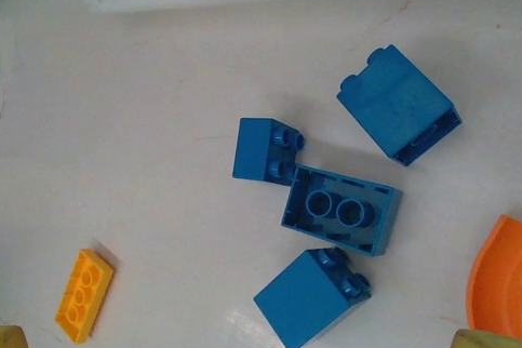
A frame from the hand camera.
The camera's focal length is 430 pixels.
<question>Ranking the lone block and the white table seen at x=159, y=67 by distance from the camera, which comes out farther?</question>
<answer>the white table</answer>
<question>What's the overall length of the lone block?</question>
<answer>4.7cm</answer>
